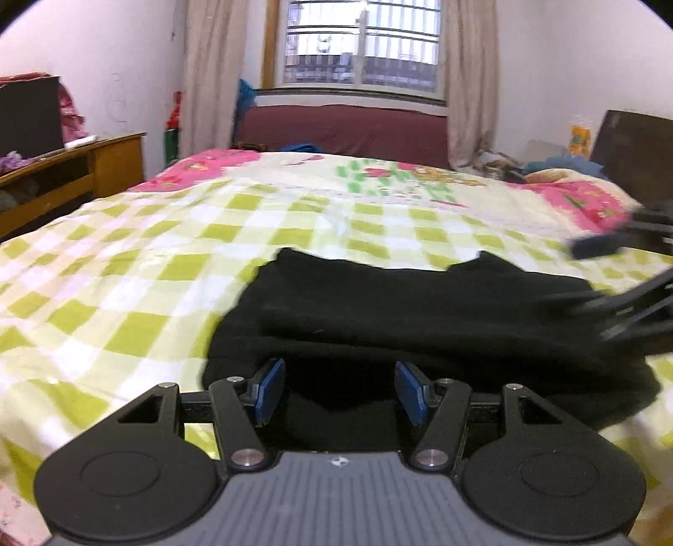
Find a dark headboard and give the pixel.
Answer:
[635,151]

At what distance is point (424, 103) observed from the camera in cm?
200.5

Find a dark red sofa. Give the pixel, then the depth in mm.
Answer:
(345,130), 2063 mm

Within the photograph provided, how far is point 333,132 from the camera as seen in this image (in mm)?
2071

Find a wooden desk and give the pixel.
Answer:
[71,177]

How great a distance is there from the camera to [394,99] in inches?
80.10

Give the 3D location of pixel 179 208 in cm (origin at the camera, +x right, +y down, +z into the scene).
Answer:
(-30.1, -16.0, 53.2)

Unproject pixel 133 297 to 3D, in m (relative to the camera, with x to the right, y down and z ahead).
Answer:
(-0.228, 0.006, 0.299)

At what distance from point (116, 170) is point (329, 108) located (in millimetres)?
1552

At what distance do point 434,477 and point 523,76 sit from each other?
2.825 meters

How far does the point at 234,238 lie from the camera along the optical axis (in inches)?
16.73

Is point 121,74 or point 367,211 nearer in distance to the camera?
point 367,211

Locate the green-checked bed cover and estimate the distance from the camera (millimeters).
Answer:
[125, 268], 342 millimeters

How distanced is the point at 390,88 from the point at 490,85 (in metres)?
0.803

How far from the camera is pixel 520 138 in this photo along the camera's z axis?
1.999 metres

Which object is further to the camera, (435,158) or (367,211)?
(435,158)

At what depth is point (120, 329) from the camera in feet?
0.839

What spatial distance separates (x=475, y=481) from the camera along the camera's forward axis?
0.166 feet

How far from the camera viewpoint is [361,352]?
0.540ft

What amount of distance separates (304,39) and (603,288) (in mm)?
2743

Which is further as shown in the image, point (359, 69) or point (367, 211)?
point (359, 69)
